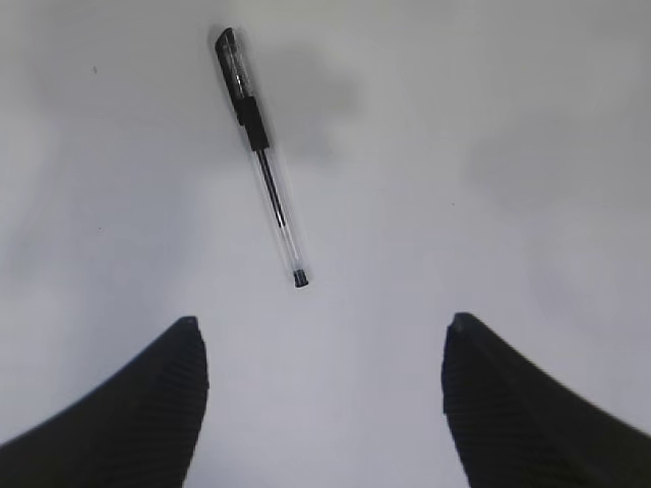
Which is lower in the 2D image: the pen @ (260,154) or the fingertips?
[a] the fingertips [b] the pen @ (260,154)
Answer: a
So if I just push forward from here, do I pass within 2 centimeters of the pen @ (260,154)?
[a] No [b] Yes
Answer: a
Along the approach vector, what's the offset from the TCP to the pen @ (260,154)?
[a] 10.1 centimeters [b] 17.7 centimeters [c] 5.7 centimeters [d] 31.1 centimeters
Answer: b
